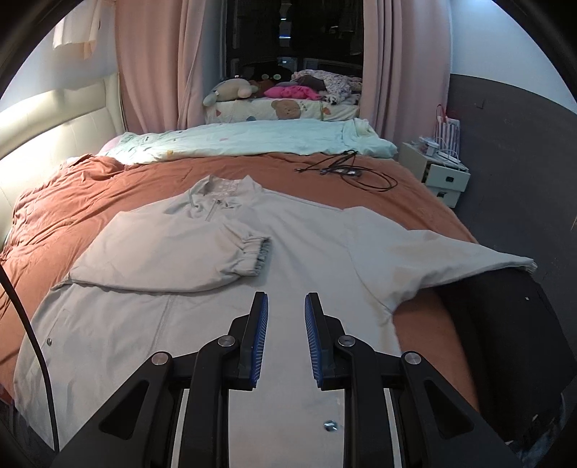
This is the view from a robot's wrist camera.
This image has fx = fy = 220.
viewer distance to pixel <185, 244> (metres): 0.31
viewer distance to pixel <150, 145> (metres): 0.82
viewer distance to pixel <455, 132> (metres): 1.04
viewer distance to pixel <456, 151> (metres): 1.09
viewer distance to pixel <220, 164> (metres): 0.65
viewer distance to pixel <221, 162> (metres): 0.67
